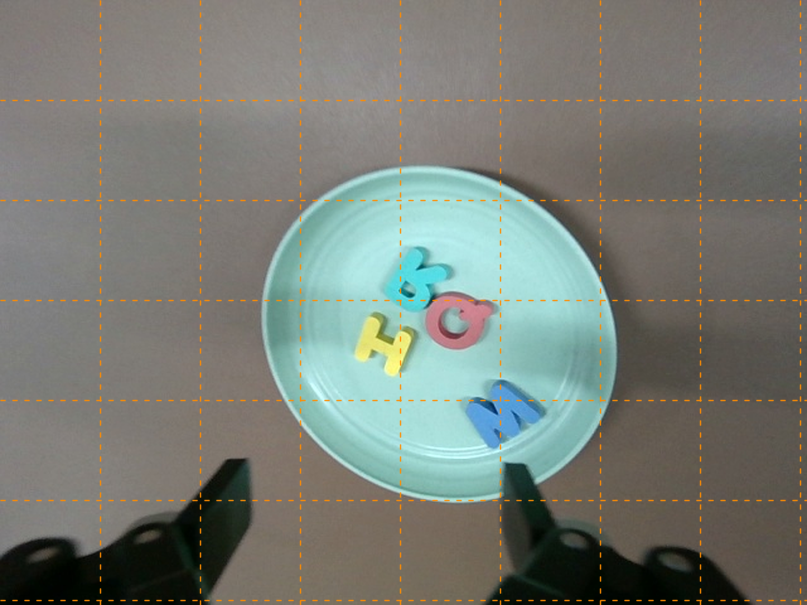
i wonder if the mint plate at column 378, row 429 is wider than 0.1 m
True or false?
True.
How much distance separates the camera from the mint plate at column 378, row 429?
0.317 m.
